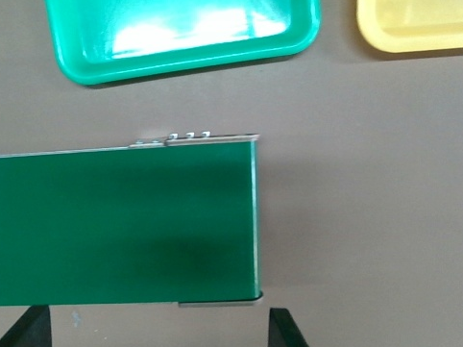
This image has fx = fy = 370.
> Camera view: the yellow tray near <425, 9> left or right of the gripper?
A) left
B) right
B
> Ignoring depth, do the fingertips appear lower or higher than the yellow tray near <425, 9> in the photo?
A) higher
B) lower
B
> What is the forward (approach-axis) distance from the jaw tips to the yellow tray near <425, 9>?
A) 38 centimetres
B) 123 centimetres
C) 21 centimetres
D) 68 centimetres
C
